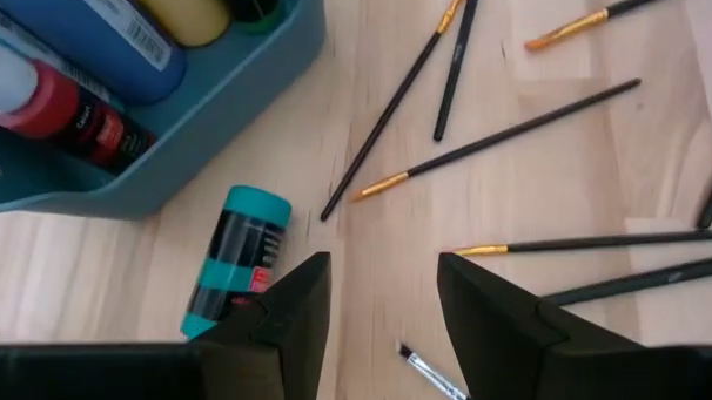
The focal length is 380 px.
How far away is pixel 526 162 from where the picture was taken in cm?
20.1

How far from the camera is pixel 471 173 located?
20.4cm

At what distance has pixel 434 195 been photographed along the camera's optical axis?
203 mm

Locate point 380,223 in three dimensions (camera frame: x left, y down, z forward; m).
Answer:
(-0.013, 0.013, 0.203)

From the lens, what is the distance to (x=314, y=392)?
0.277 feet

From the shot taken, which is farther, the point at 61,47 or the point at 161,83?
the point at 161,83

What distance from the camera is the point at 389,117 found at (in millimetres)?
220

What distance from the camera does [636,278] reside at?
17.5cm

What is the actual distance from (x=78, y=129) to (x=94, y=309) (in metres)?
0.103

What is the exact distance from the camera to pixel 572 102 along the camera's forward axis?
207 millimetres

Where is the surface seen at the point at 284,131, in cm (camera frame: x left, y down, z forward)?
(4.2, -4.1, 22.8)

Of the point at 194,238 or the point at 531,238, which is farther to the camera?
the point at 194,238

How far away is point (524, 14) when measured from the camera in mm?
227

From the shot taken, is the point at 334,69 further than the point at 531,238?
Yes

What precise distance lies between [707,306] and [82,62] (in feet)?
1.088

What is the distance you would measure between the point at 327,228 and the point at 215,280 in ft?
0.207

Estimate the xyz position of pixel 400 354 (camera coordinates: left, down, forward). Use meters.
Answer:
(-0.021, 0.075, 0.183)

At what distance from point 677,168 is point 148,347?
0.238 metres

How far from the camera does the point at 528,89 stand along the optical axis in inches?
8.38

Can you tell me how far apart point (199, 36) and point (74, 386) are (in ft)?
0.830

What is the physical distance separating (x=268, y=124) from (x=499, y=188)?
138 mm
